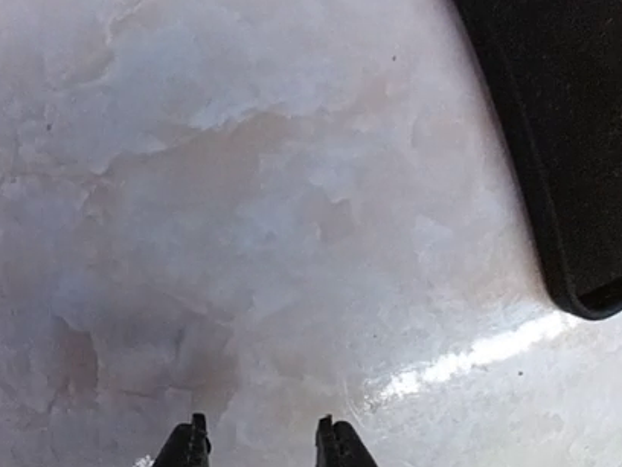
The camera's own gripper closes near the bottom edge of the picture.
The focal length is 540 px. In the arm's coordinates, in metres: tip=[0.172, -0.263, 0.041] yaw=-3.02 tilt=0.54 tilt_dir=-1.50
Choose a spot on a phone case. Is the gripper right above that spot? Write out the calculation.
Phone case: at (567, 8)
Going straight down, the gripper lands at: (257, 389)
Gap right in the picture ≈ 0.094 m
Gap up in the picture ≈ 0.102 m
Picture right, in the arm's axes = (cos(yaw), sin(yaw)) = (cos(-3.02), sin(-3.02)) = (-0.993, -0.121)
Picture up, in the arm's axes = (-sin(yaw), cos(yaw)) = (0.121, -0.993)
Move = gap right × picture right + gap up × picture up = 0.094 × (-0.993, -0.121) + 0.102 × (0.121, -0.993) = (-0.081, -0.113) m
Target = tip + move = (0.172, -0.263) + (-0.081, -0.113) = (0.091, -0.376) m
Distance to move = √((-0.081)² + (-0.113)²) = 0.139 m
Lined up (within 0.02 m)? 0.139 ≥ 0.02, so no
